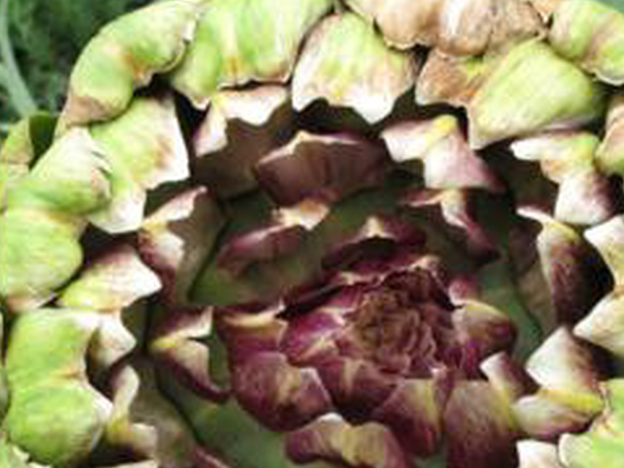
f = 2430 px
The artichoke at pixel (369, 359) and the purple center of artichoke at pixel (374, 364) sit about 1 mm from each other.
